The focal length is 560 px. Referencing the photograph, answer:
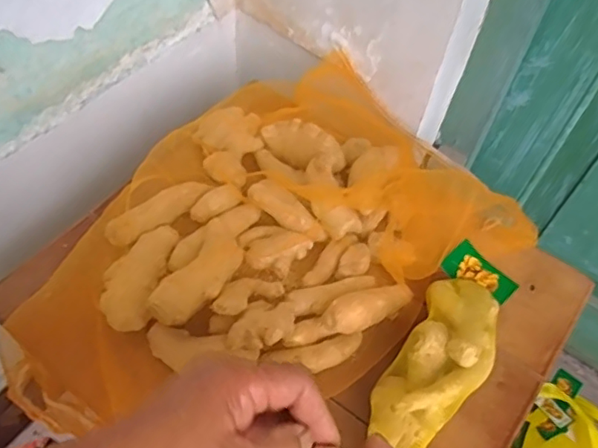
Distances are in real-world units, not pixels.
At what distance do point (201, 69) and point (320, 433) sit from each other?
51.3 centimetres

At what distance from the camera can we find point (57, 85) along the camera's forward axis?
1.712 ft

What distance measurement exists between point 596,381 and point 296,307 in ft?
2.106

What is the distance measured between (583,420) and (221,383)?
0.718 metres

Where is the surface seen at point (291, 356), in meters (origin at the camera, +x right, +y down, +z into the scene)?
(-0.006, 0.099, 0.421)

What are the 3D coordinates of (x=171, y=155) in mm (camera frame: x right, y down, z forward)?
(-122, -65, 542)

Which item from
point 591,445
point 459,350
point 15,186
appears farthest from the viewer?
point 591,445

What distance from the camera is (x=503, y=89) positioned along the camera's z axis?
25.58 inches

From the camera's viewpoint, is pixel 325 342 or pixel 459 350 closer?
pixel 459 350

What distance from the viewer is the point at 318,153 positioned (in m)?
0.496

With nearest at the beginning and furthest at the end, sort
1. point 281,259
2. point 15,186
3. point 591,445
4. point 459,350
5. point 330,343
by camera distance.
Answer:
point 459,350, point 330,343, point 281,259, point 15,186, point 591,445

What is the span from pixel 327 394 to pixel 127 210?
223 millimetres

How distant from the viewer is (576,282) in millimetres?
490

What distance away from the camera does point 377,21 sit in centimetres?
55.9

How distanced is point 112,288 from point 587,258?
1.969ft

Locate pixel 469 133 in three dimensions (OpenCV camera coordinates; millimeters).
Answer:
(209, -110, 691)

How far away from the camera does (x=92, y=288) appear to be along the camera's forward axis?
446mm

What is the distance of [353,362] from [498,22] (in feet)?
1.249

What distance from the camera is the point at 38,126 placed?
1.731ft

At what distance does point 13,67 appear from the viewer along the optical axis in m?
0.475

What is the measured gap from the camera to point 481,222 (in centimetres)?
52.4

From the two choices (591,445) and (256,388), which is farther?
(591,445)

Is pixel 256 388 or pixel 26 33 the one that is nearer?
pixel 256 388
